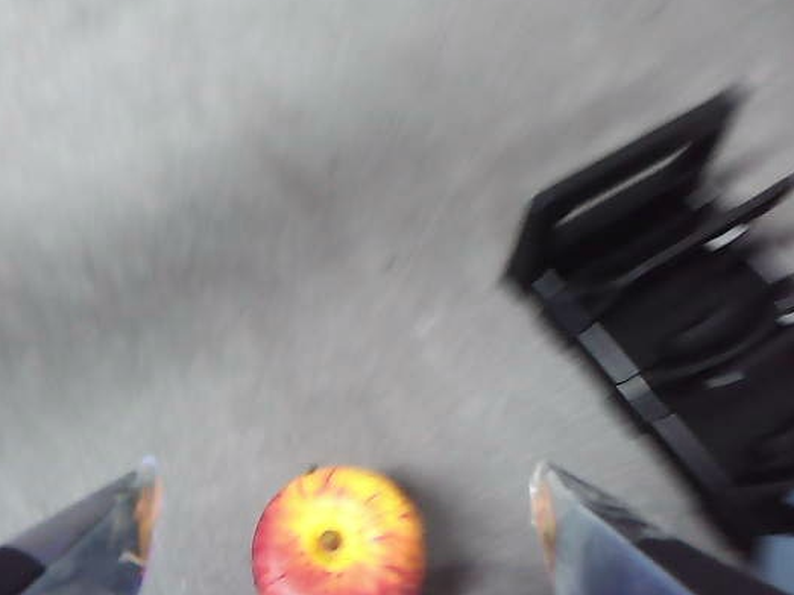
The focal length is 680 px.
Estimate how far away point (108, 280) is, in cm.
38.0
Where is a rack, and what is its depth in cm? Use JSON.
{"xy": [671, 340], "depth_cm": 32.9}
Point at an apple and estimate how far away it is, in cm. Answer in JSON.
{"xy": [337, 554], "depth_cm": 25.4}
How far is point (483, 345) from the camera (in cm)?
35.4
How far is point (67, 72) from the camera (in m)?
0.442
